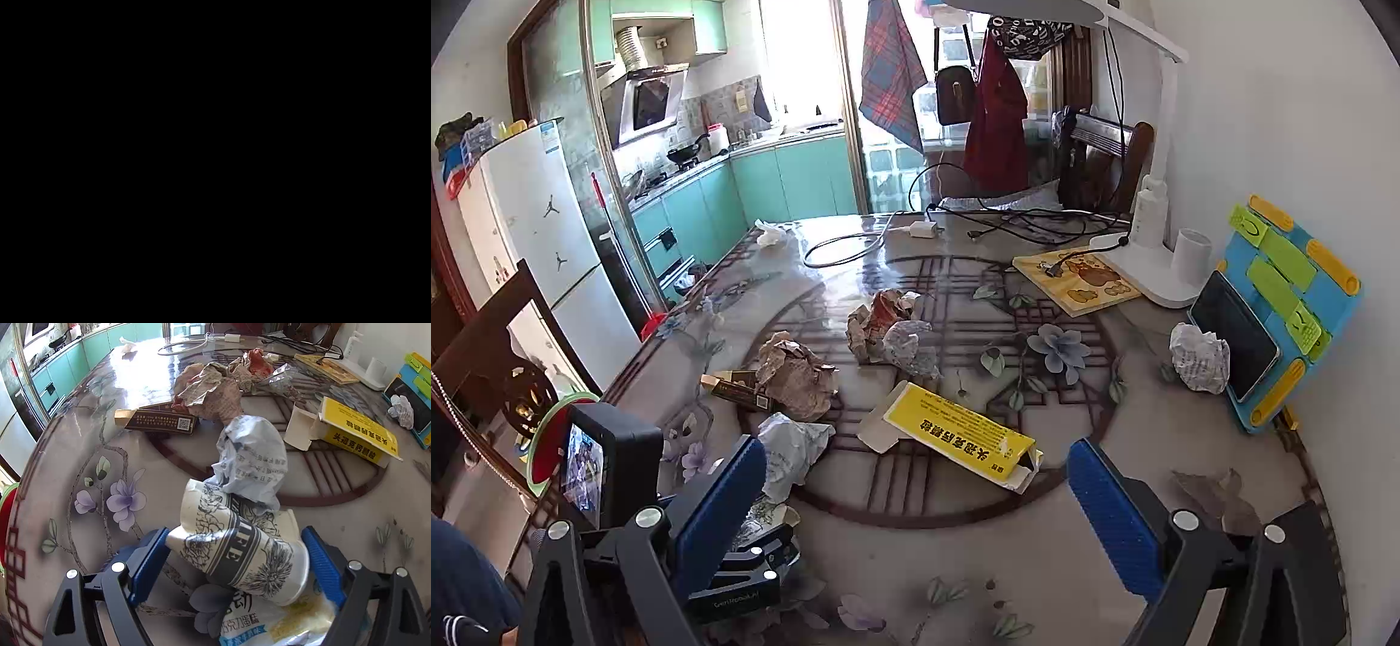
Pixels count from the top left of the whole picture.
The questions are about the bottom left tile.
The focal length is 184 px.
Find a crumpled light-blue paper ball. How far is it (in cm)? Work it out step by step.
Position in the image: (253, 459)
Endpoints: (219, 457), (287, 472)
Span in pixels = sqrt((287 - 219)**2 + (472 - 457)**2) = 70 px
Real span ~ 4.7 cm
Depth = focal length * real span / span in pixels = 184 * 4.7 / 70 = 12.4 cm
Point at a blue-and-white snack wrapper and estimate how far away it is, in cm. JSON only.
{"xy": [268, 635], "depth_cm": 8.9}
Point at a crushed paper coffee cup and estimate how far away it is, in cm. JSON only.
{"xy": [239, 548], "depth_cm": 8.9}
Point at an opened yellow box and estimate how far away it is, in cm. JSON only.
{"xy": [358, 435], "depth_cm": 15.7}
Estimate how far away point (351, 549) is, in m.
0.14
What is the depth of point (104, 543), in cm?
12.0
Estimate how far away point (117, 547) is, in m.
0.12
